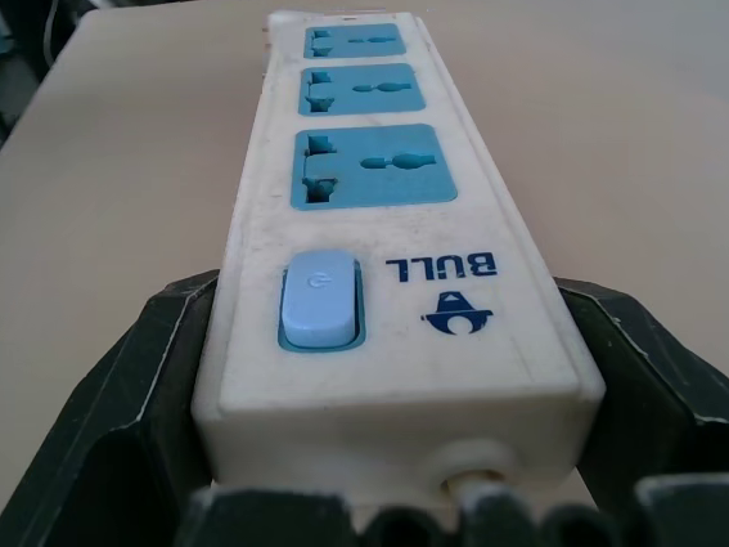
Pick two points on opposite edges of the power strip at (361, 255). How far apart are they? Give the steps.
Real size ~ 5.5 cm
Opposite edges: (229, 236), (555, 285)
Size in pixels = sqrt((555 - 229)**2 + (285 - 236)**2) = 330 px
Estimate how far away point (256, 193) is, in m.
0.104
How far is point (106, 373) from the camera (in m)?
0.062
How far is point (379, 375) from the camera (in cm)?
6.7
